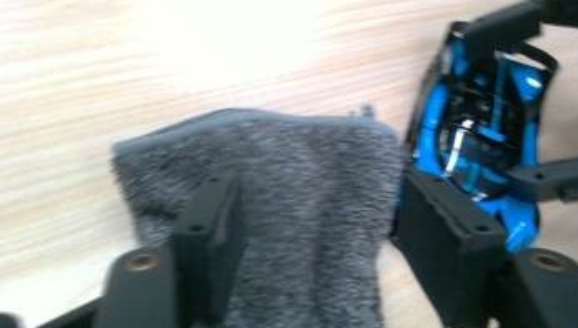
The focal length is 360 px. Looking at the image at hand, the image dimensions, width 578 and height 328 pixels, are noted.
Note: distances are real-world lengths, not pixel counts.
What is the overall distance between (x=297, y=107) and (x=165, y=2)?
11.5cm

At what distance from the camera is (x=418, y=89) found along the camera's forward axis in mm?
230

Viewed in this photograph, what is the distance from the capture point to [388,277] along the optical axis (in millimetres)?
163

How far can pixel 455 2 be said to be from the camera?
290 mm

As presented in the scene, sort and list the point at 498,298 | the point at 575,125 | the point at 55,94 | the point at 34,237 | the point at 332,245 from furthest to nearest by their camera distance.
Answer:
the point at 575,125
the point at 55,94
the point at 34,237
the point at 332,245
the point at 498,298

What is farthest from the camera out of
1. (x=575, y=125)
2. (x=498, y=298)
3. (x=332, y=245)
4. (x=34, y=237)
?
(x=575, y=125)

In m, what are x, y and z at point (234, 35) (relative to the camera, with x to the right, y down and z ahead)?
(-0.035, -0.081, 0.229)

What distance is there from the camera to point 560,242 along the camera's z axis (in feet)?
0.616

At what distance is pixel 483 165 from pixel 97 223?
17.6cm

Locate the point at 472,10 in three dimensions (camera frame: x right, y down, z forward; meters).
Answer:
(0.144, -0.121, 0.288)

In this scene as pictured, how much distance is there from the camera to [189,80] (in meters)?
0.204

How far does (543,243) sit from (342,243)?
0.129 m

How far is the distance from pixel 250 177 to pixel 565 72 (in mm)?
264

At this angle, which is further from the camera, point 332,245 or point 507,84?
point 507,84

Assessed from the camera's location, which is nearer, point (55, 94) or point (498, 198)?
point (498, 198)

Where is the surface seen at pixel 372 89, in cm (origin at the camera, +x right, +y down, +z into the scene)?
(5.1, -4.6, 22.3)

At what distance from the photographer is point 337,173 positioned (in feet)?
0.435

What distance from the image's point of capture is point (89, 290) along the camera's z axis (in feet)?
0.458

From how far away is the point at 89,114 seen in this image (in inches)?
7.16

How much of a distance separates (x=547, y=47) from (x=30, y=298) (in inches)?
14.09

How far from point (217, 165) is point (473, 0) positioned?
0.273 m

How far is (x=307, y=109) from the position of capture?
0.207 meters

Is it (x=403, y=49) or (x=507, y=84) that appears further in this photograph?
(x=403, y=49)
